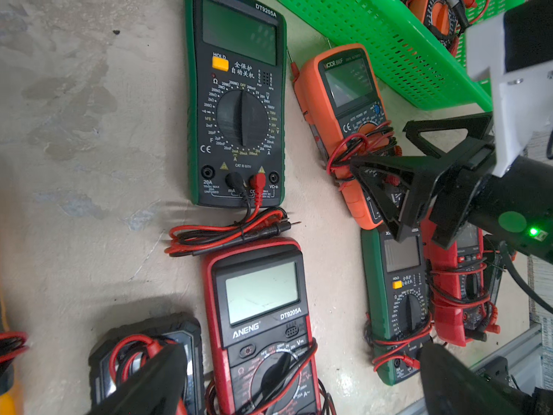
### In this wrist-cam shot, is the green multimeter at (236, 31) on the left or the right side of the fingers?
Left, as far as I can tell.

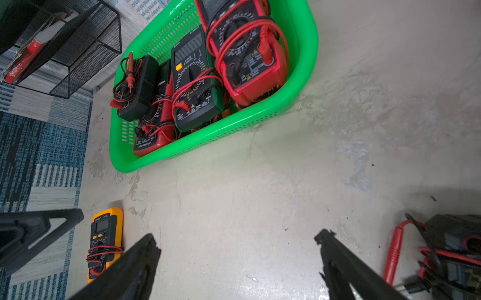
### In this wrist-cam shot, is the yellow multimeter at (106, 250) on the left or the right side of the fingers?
Left, as far as I can tell.

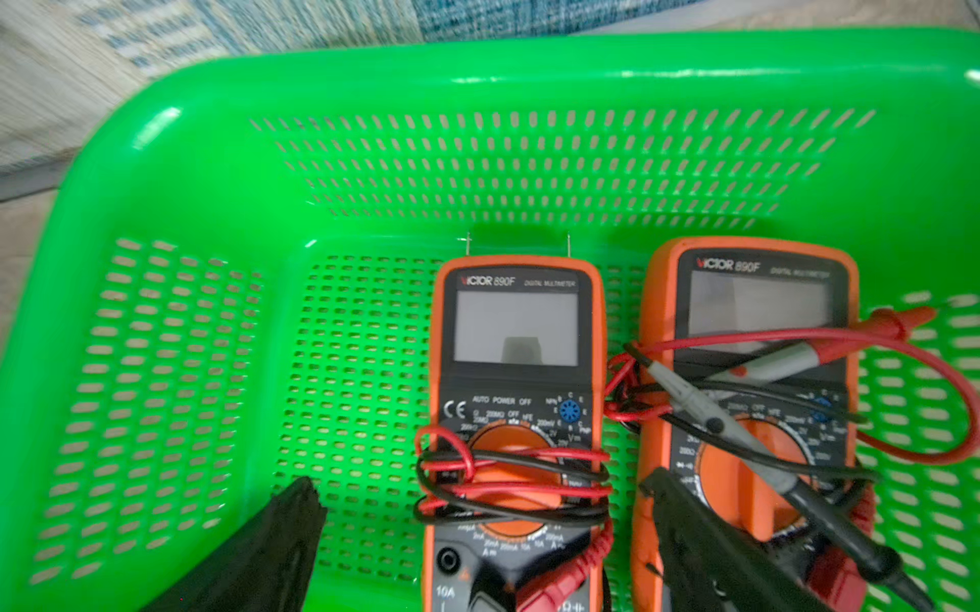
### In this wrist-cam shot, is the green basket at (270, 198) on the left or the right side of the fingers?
Left, as far as I can tell.

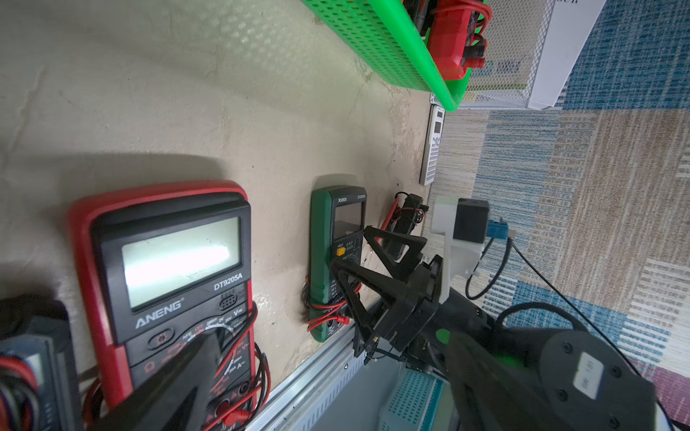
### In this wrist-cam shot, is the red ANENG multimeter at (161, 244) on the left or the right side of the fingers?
Left, as far as I can tell.

